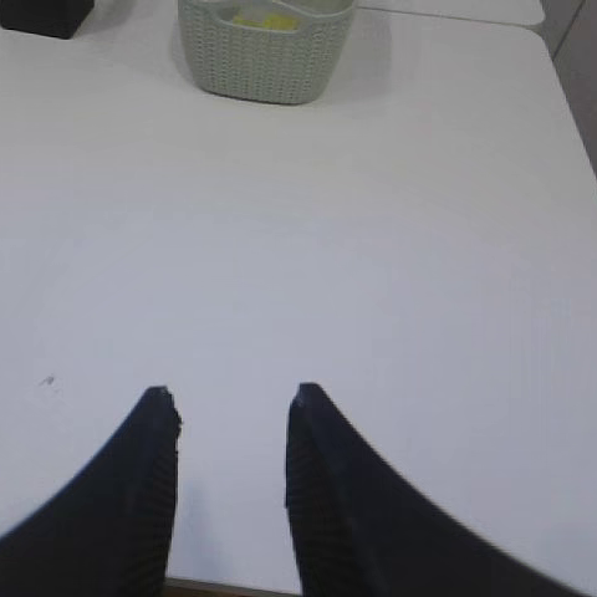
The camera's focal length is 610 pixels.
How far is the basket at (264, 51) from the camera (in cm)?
52.8
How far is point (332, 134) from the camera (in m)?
0.528
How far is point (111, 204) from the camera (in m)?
0.458
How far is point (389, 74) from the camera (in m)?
0.591
